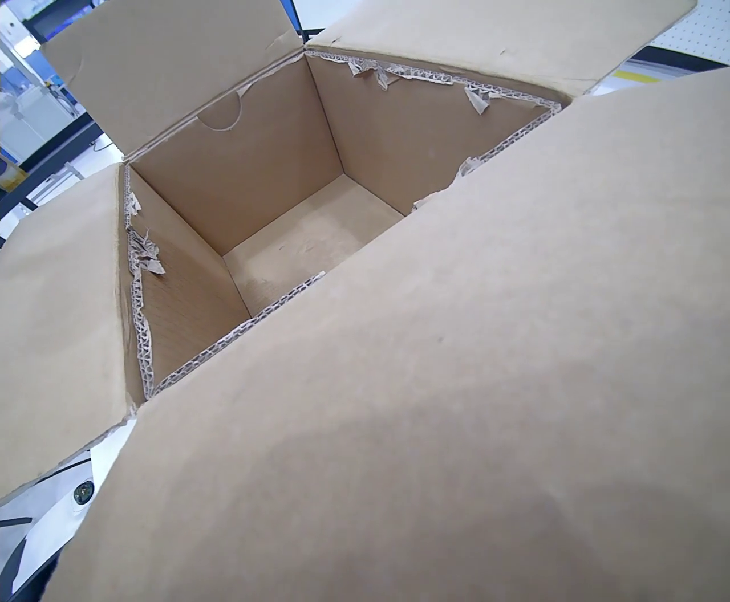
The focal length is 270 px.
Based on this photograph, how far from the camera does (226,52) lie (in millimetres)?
237

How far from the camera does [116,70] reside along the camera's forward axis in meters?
0.211

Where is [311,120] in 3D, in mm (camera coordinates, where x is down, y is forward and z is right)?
(-198, 301, -53)

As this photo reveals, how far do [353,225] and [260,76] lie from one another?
174 millimetres

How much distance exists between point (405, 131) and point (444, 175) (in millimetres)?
50

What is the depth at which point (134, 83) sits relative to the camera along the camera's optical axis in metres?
0.219

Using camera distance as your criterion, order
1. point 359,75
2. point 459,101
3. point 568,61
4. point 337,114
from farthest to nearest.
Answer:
1. point 337,114
2. point 359,75
3. point 459,101
4. point 568,61

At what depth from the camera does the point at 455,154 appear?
0.199m

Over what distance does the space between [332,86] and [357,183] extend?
0.388 ft

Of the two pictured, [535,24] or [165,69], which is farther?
[165,69]

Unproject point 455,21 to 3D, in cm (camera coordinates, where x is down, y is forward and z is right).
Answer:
(-20.3, 18.6, 7.2)

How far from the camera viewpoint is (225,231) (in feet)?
1.076

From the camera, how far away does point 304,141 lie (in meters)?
0.311

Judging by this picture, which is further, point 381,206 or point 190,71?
point 381,206

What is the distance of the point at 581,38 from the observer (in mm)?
139

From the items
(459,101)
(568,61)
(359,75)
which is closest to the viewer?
(568,61)

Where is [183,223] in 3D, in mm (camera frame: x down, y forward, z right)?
(-78, 288, -185)

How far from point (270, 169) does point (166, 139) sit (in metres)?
0.101

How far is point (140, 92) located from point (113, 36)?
0.160 ft

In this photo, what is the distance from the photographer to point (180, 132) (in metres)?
0.248

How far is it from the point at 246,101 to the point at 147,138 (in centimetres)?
9.7

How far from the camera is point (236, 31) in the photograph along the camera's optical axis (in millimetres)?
232

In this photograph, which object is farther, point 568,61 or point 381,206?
point 381,206
